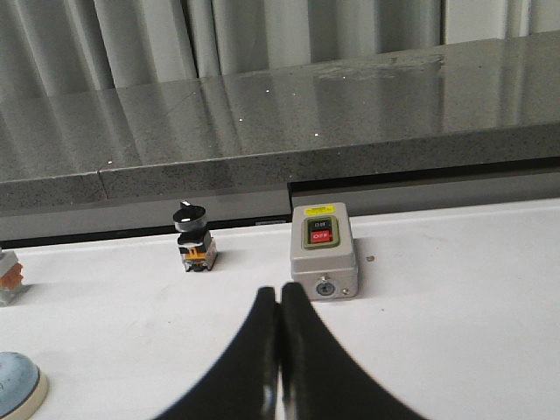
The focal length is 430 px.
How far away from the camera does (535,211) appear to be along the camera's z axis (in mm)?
477

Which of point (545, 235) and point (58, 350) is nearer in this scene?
point (58, 350)

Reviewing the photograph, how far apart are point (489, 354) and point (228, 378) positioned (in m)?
0.304

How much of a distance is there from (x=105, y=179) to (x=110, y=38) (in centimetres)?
64.8

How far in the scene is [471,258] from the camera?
0.418 meters

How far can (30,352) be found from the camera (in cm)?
38.8

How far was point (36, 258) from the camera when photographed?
0.542 meters

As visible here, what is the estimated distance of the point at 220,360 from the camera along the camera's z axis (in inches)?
3.03

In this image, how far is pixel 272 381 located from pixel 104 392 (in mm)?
319

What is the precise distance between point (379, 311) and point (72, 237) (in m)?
0.412

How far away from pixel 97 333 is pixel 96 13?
2.827 feet

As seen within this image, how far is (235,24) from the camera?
1.000 m

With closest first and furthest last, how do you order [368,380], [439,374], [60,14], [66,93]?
[368,380], [439,374], [60,14], [66,93]

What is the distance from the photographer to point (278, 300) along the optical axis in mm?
343

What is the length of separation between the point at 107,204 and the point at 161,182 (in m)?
0.084

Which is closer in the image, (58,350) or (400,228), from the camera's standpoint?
(58,350)

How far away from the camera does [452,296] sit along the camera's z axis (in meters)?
0.375

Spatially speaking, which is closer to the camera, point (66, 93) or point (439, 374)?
point (439, 374)

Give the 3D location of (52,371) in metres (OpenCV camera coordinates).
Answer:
(-0.187, 0.143, 0.363)

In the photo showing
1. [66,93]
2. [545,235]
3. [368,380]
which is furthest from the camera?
[66,93]

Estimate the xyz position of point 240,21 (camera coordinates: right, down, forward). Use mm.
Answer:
(-86, -413, 1004)

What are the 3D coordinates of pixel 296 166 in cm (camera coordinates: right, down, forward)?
(2.2, -3.8, 49.0)

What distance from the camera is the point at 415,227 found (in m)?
0.479
